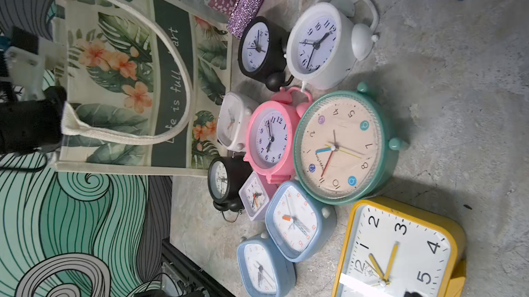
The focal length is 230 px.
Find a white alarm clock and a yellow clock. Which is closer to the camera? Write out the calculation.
White alarm clock: at (327, 42), depth ≈ 29.0 cm
Yellow clock: at (403, 248), depth ≈ 23.1 cm
Depths: 23.1 < 29.0
Closer to the camera: yellow clock
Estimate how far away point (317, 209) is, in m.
0.293
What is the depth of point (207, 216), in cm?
55.5
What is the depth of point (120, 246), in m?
0.679
